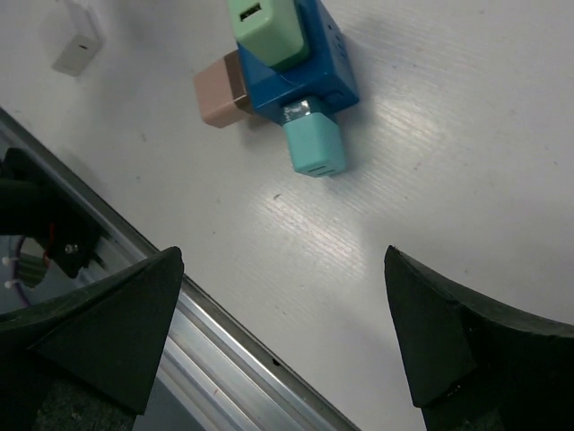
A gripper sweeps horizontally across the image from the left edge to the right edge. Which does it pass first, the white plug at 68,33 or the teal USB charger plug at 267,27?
The white plug
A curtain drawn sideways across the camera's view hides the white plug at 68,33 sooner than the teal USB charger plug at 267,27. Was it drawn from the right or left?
Left
